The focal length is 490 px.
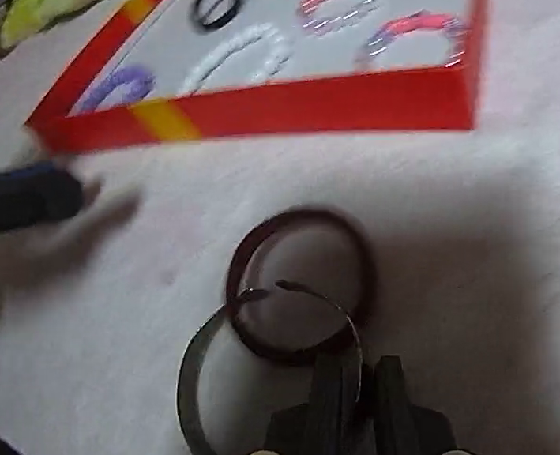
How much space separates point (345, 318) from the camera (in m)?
0.142

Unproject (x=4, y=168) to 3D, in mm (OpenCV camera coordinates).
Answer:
(-221, -47, 340)

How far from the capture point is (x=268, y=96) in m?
0.185

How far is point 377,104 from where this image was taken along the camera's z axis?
0.556 feet

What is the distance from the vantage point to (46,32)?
56.3 cm

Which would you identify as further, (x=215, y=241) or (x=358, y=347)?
(x=215, y=241)

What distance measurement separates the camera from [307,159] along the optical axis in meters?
0.189

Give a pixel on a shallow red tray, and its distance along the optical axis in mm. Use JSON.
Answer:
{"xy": [308, 115], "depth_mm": 187}

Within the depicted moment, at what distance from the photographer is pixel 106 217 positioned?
229 mm

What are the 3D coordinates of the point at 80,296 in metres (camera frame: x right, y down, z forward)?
(-0.091, 0.030, 0.205)

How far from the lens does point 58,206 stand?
0.553 ft

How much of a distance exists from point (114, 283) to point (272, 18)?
0.573ft

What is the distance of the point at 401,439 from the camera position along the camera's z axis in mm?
84

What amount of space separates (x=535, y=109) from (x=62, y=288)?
0.717 feet

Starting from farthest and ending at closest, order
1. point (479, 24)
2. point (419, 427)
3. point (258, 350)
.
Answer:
1. point (479, 24)
2. point (258, 350)
3. point (419, 427)

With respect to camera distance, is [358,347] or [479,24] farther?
[479,24]

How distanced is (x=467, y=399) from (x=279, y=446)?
0.187 feet

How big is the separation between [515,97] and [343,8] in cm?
11.6

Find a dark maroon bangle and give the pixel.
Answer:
(300, 288)
